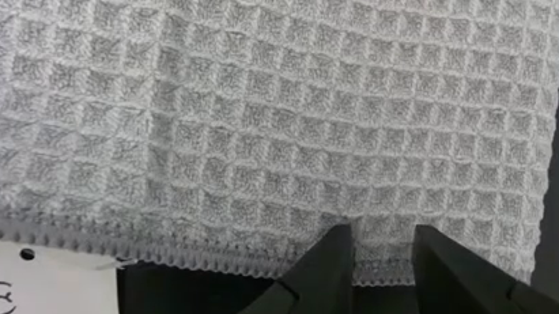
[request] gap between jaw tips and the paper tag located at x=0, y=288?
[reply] Something like 3.3in.
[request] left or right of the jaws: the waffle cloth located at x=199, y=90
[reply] Looks like left.
